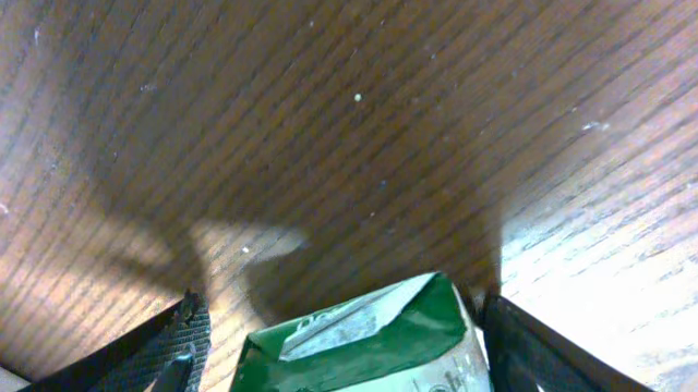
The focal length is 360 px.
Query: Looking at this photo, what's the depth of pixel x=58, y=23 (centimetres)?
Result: 7.4
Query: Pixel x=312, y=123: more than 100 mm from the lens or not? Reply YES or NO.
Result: NO.
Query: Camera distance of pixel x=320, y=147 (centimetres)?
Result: 8.0
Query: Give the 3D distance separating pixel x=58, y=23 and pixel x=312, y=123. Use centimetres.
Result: 5.7
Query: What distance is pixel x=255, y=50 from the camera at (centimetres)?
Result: 7.3
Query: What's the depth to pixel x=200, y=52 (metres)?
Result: 0.074
